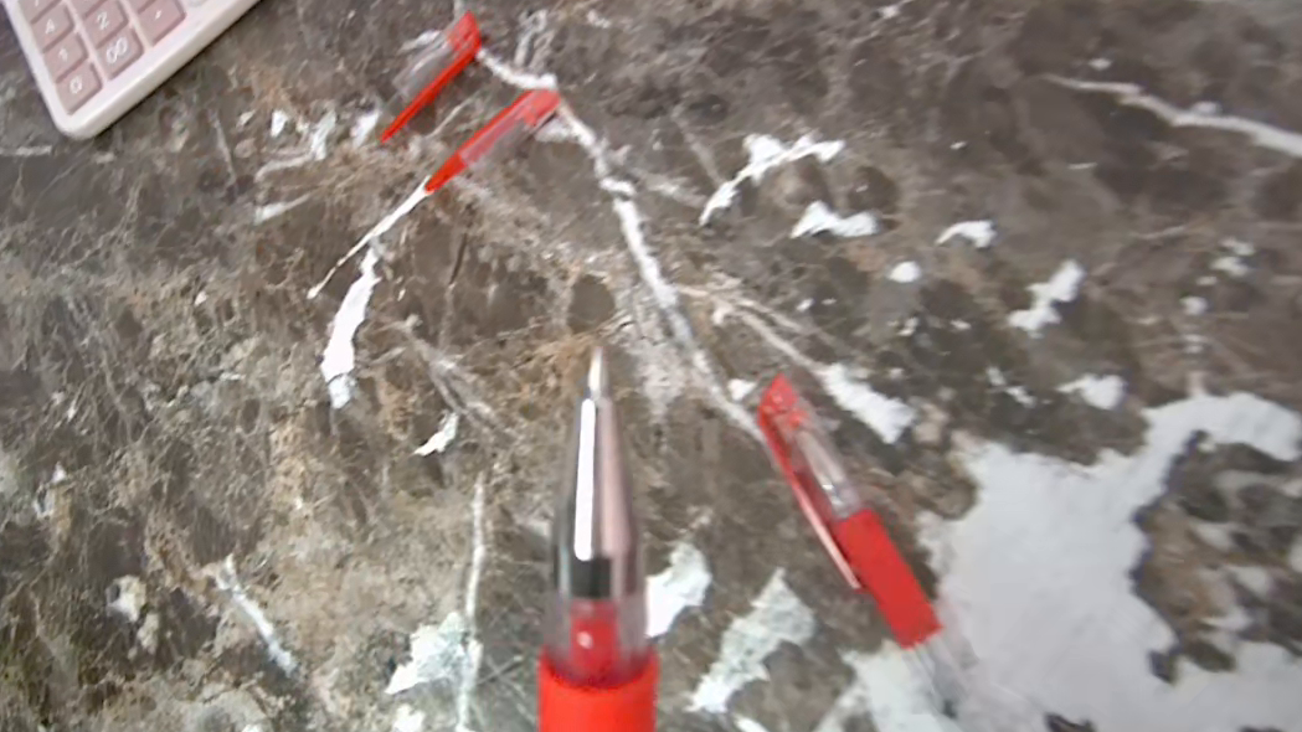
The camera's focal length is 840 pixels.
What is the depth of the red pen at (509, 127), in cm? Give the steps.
Physical size ≈ 5.1 cm
Edge pixels: (432, 193), (553, 91)
Apparent size = √((553 − 432)² + (193 − 91)²) = 158 px
Distance = focal length × physical size ÷ apparent size = 840 × 5.1 ÷ 158 = 27.1 cm
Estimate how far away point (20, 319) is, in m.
0.327
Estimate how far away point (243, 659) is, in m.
0.247
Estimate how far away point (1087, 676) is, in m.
0.180
